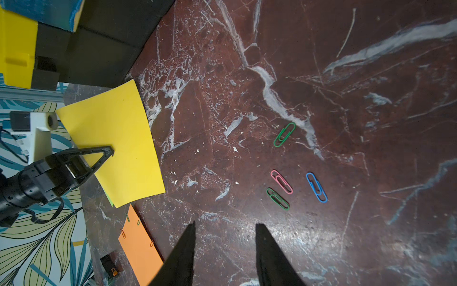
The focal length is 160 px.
To center the gripper on the yellow sheet at (116, 138), go left or right?
Answer: left
On the wrist camera, does the arm need to shift up or down to be pointed dead at the orange sheet at (138, 245)?
Answer: down
What lateral correction lines the TCP up with the orange sheet at (138, 245) (inches)? Use signs: + is left.
Answer: 8.0
